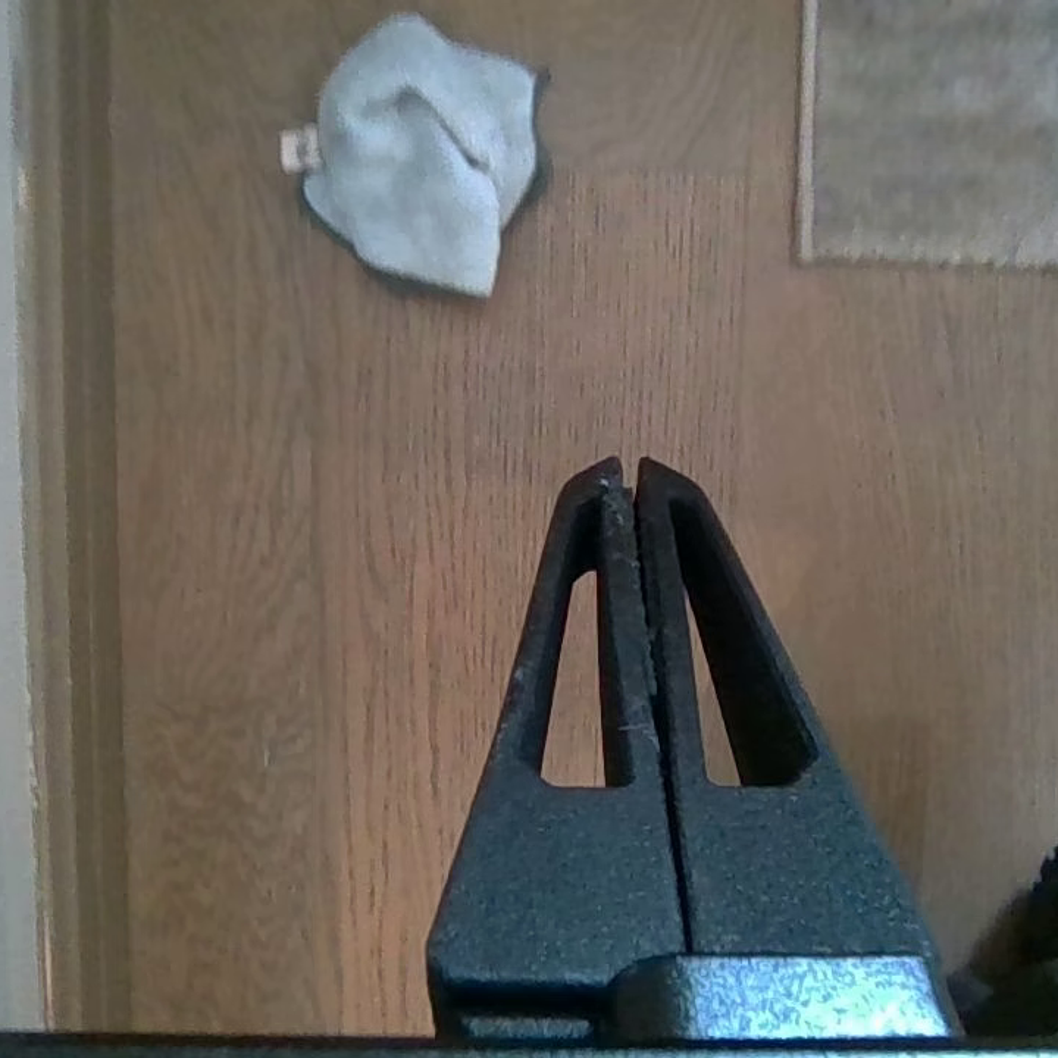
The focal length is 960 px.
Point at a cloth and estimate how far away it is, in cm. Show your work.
Location: (432, 159)
Endpoints: (317, 108), (526, 199)
Apparent size = √((526 - 317)² + (199 - 108)²) = 228 px
Physical size ≈ 11.9 cm
Distance = focal length · physical size / apparent size = 960 · 11.9 / 228 = 50.1 cm
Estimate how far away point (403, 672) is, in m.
0.587
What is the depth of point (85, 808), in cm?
54.8
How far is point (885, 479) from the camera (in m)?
0.577
